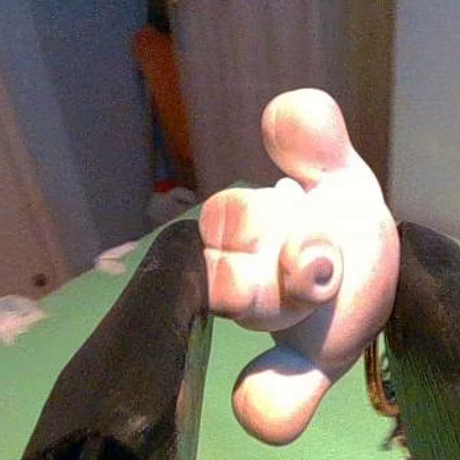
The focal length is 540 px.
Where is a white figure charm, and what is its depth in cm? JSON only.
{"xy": [298, 258], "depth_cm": 8.1}
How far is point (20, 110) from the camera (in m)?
1.032
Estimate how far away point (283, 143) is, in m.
0.093
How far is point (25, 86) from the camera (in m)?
1.027
